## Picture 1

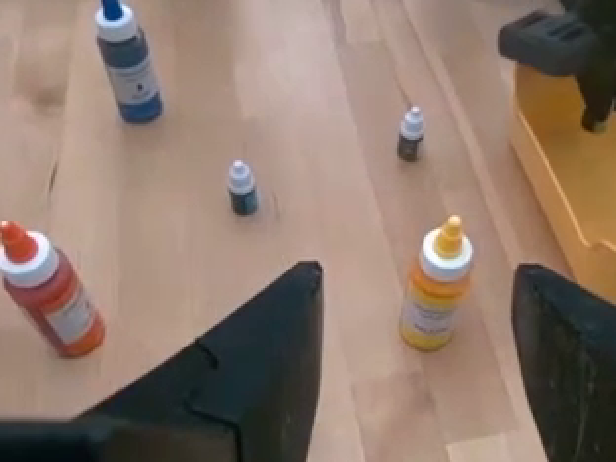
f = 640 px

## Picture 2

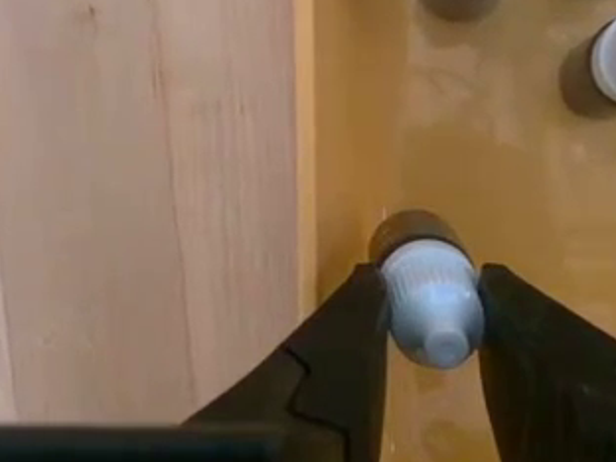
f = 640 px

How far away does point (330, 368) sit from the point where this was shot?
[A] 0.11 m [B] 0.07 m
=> B
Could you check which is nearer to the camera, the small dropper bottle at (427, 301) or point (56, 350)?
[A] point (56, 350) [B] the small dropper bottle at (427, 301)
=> B
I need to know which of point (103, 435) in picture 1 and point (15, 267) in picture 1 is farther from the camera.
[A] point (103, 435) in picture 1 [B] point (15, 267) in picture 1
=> B
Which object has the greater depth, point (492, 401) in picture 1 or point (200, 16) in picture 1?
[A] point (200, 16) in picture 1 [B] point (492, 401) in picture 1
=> A
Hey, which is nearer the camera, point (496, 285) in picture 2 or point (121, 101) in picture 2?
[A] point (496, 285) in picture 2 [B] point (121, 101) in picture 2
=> A
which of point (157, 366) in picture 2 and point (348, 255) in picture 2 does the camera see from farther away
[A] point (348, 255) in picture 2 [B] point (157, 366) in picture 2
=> B
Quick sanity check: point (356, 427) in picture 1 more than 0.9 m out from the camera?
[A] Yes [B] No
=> B
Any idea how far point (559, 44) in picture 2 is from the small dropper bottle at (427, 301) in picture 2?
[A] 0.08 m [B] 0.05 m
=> A
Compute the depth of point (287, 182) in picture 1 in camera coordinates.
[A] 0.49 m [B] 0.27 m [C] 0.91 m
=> A
